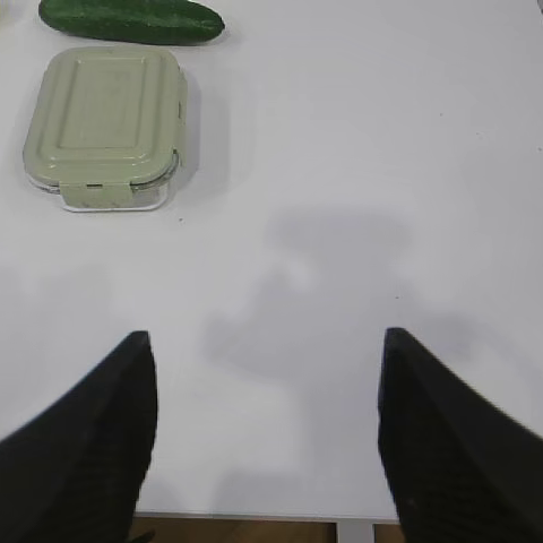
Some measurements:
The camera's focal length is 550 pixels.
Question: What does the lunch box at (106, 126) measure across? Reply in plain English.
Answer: I'd estimate 111 mm.

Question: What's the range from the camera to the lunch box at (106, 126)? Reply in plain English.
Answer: The depth is 394 mm.

